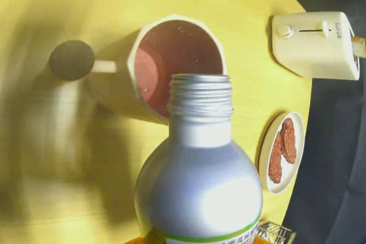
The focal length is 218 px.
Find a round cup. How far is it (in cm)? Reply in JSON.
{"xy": [177, 67], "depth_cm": 18.4}
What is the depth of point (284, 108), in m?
0.458
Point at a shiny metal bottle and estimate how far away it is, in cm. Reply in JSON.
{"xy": [199, 191], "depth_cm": 8.2}
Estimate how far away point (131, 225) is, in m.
0.247
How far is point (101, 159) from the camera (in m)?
0.211
